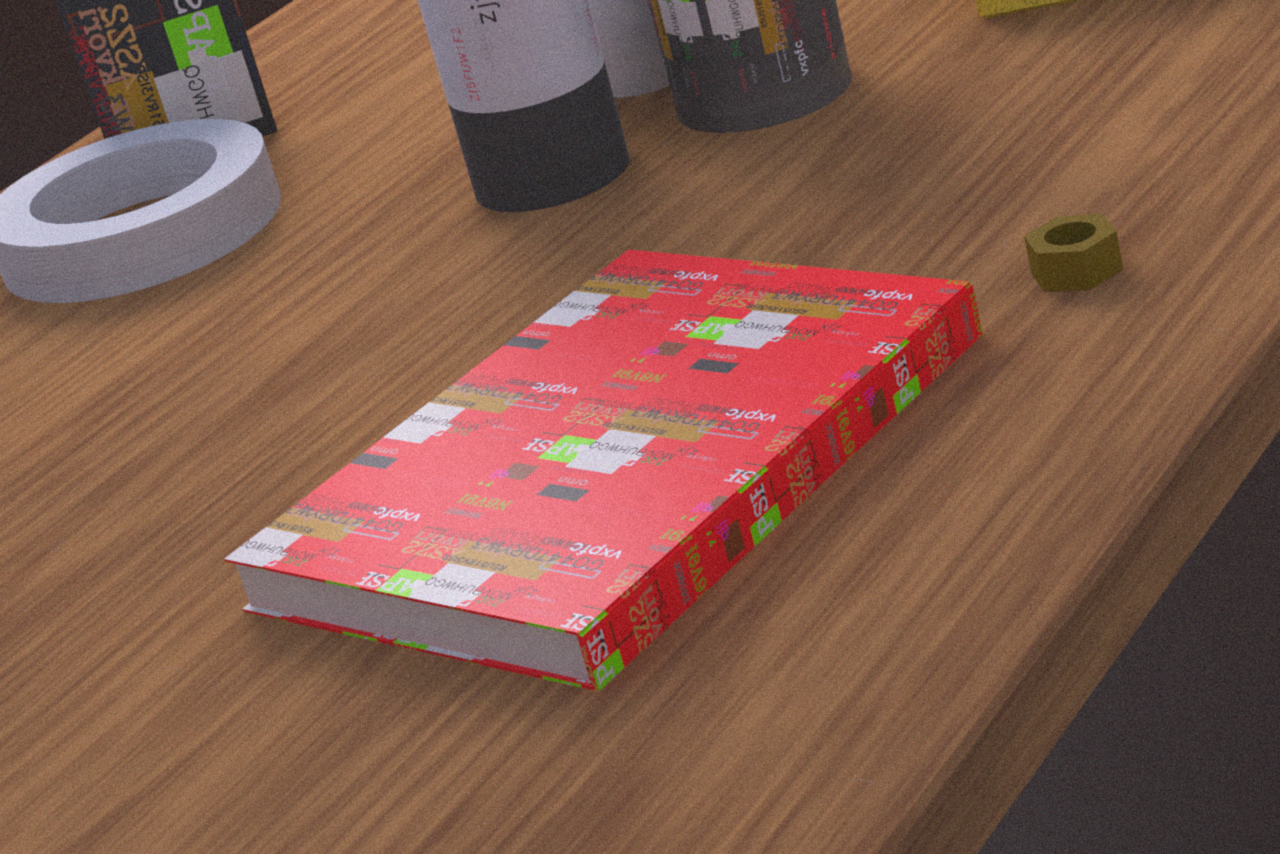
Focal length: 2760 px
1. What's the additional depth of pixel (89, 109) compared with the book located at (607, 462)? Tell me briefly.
My estimate is 2.666 meters.
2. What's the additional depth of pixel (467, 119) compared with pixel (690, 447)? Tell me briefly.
My estimate is 0.226 meters.
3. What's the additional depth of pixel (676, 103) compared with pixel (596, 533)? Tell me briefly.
My estimate is 0.302 meters.
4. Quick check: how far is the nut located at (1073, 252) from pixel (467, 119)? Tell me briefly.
Roughly 0.261 meters.
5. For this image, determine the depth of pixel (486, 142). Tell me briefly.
Estimated at 1.006 meters.
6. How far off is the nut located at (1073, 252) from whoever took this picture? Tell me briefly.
Depth: 0.844 meters.
